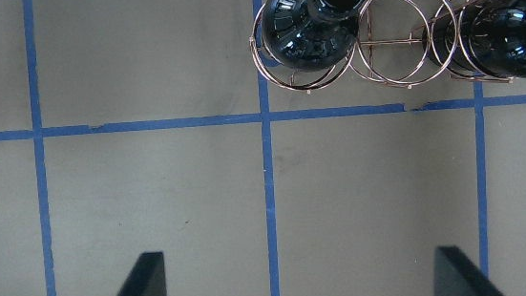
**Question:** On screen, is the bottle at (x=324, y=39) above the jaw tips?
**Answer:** Yes.

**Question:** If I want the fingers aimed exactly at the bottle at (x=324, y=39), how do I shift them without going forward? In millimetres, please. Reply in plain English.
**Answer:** Move the gripper 29 mm to the right and 84 mm up.

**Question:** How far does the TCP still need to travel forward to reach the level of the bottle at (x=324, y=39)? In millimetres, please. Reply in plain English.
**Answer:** 154 mm.

